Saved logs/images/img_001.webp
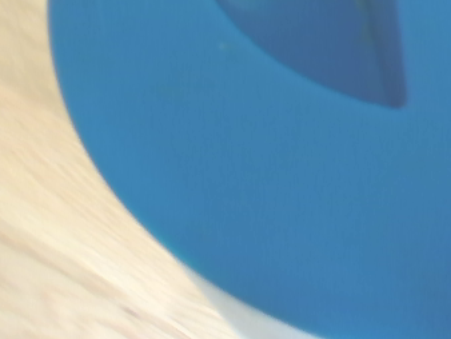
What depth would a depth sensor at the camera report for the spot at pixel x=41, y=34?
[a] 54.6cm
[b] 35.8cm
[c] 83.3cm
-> b
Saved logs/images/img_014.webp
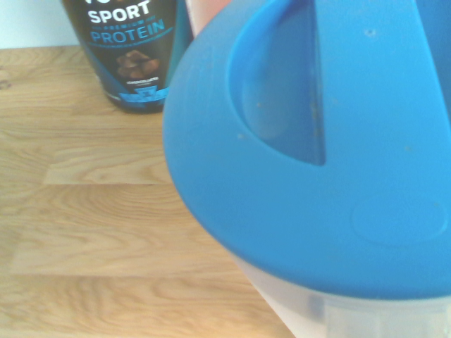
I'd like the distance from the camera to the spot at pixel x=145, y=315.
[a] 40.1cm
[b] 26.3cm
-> a
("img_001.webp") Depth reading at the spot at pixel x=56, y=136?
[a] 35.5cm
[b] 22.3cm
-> a
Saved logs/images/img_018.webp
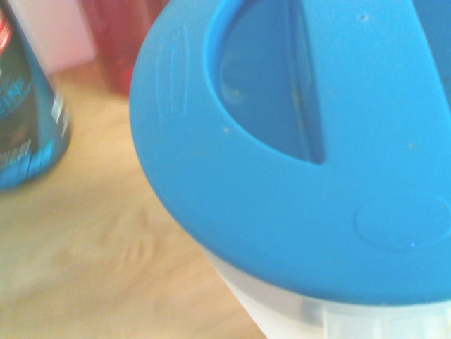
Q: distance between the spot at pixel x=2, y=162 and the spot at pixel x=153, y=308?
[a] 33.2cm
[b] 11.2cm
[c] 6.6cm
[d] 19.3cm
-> d
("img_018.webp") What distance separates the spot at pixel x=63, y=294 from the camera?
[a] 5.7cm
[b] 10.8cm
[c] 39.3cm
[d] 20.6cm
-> c
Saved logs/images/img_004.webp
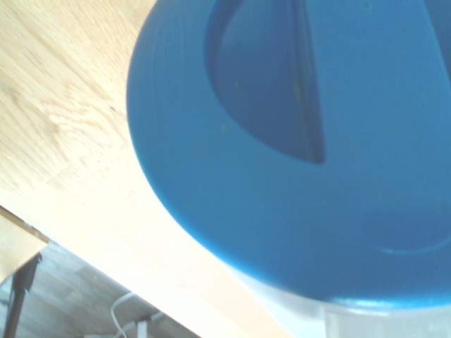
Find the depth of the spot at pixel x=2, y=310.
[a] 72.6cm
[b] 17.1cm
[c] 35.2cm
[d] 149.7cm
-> d
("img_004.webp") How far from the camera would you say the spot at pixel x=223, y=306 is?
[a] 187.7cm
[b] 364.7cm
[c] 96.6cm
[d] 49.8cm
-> d
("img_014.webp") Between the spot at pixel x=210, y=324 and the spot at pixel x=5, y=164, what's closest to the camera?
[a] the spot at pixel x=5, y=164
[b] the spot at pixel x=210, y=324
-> b
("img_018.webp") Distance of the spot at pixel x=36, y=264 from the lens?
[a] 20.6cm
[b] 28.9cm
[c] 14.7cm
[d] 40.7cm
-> d
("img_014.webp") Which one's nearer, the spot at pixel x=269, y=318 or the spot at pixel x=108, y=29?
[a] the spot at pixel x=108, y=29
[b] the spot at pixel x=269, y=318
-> b
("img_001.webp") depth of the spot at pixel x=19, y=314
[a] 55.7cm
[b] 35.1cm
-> b
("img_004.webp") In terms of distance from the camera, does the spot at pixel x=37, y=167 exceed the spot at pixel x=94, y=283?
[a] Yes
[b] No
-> b
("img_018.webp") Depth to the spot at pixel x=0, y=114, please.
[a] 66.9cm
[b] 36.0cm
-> b
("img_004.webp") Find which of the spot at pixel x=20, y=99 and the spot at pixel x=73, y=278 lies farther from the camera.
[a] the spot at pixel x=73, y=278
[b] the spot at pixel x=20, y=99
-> a
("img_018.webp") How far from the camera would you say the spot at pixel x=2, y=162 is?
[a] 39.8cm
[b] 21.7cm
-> a
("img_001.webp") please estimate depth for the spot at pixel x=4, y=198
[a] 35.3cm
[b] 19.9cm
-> a
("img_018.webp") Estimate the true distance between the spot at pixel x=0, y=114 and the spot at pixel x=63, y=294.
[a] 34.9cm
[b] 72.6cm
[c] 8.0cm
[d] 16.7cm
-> d
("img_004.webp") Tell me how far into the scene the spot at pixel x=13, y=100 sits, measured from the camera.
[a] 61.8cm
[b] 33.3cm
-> b
